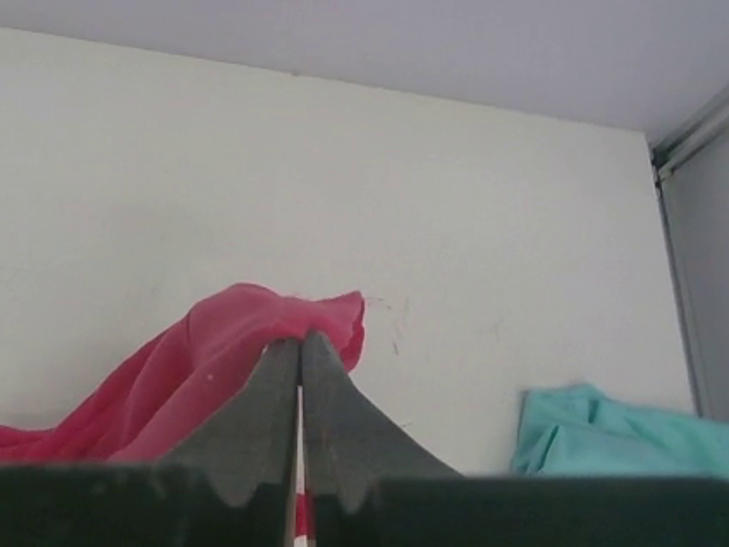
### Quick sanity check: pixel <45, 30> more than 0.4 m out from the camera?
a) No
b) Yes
b) Yes

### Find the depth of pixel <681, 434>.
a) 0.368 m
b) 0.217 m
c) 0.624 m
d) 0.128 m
c) 0.624 m

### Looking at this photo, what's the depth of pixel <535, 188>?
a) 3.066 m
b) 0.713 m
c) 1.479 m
b) 0.713 m

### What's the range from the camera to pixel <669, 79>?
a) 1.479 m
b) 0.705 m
b) 0.705 m

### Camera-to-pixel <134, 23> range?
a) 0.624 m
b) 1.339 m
a) 0.624 m

